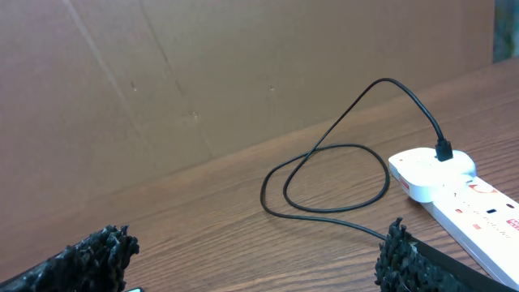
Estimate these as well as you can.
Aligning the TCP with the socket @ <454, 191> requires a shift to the right.
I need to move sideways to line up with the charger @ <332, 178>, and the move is five inches to the right.
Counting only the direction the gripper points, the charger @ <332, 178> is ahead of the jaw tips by eleven inches.
